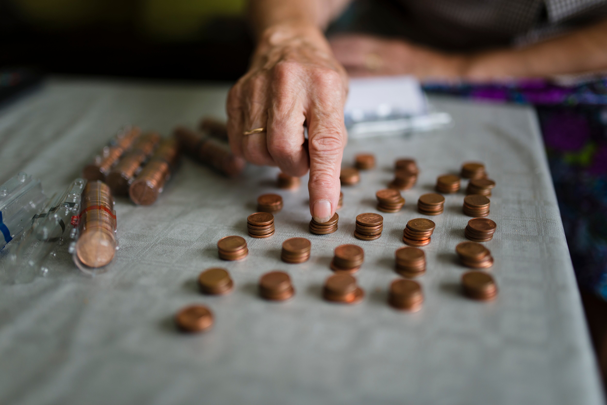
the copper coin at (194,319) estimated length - 1.9 centimeters
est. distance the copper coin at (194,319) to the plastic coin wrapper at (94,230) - 9.0 centimeters
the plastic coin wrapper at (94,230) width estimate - 2.3 centimeters
